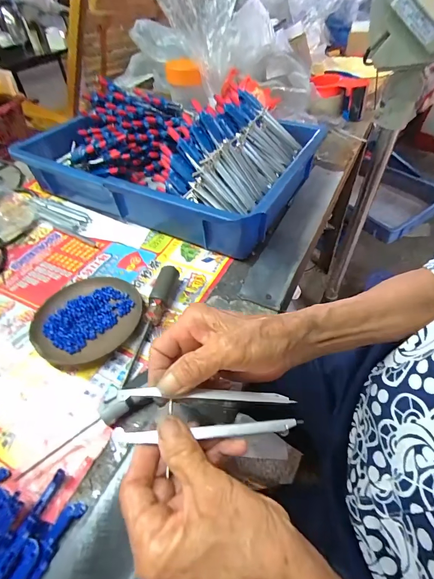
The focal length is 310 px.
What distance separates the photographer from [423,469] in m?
0.207

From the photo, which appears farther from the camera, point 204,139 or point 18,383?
point 204,139

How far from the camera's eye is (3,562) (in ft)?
0.689

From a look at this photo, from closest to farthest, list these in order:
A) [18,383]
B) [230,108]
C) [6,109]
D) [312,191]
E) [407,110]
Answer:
[18,383] → [230,108] → [312,191] → [407,110] → [6,109]

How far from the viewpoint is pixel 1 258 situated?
0.443 metres

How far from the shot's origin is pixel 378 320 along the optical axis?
26.1cm

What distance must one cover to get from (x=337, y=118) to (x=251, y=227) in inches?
18.39

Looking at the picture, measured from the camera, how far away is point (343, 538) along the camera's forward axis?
31.6cm

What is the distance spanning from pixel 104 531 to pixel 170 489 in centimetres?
6.7

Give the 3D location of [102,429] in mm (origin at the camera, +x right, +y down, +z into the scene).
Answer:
(-100, 122, 276)

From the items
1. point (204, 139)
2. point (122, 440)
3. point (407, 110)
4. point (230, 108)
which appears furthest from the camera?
point (407, 110)

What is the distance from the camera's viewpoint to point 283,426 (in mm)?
210

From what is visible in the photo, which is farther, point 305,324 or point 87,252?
point 87,252

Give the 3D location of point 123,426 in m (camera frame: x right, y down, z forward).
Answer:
(-0.081, 0.118, 0.272)

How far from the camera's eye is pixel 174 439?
7.54 inches

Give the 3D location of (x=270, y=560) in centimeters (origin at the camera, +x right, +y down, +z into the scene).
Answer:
(2.5, 12.6, 14.5)

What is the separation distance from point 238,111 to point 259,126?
4.1 cm

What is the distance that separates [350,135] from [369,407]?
0.602m

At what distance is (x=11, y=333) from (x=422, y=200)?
1.471 metres

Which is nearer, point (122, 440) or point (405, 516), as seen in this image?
point (405, 516)

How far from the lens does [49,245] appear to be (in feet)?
1.512

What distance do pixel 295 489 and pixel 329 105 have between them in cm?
75.6

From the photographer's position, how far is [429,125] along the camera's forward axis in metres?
2.081
